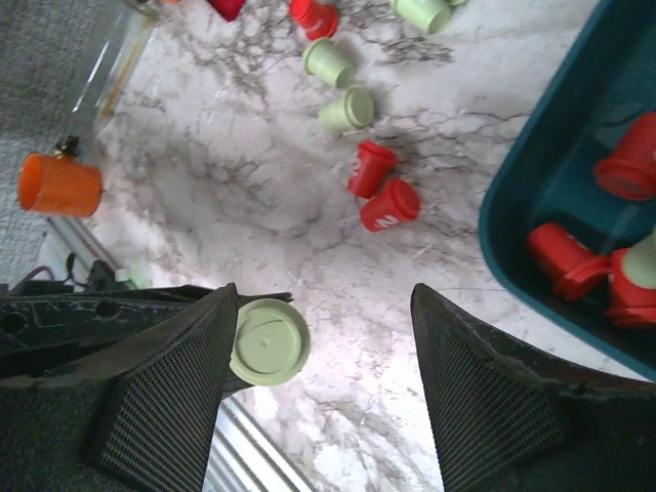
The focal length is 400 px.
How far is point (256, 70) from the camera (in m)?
0.449
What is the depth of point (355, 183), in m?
0.335
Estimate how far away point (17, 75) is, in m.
0.608
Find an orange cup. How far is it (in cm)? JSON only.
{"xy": [55, 185], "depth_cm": 56.4}
